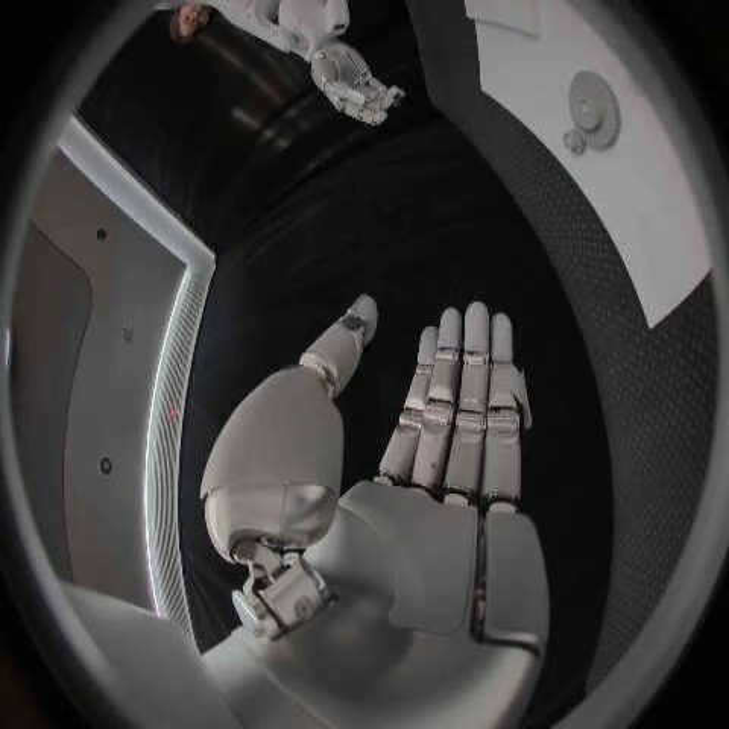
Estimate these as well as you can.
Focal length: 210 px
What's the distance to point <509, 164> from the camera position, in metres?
0.225 metres
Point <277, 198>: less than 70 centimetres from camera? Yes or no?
no
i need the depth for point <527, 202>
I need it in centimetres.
22.3 centimetres
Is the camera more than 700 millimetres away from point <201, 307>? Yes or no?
yes
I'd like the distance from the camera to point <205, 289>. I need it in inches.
58.7 inches
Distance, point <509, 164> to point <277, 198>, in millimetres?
1786 millimetres
